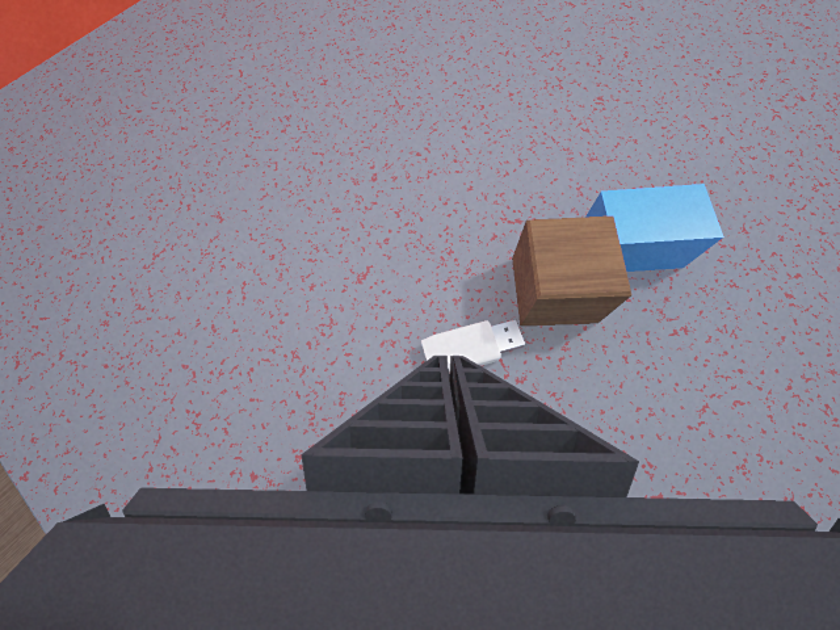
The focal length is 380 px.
(1) Find the gripper displacement, left-right and up-down in the camera view, that aligns it with the surface at [192, 273].
Solution: Approximately 0.124 m left and 0.011 m up.
(2) Would the gripper still be short of the block at [660, 225] after advancing 0.021 m in the direction it points? Yes or no?
Solution: yes
(3) What's nearer the fingertips, the plug or the block at [568, 271]?
Solution: closer: the plug
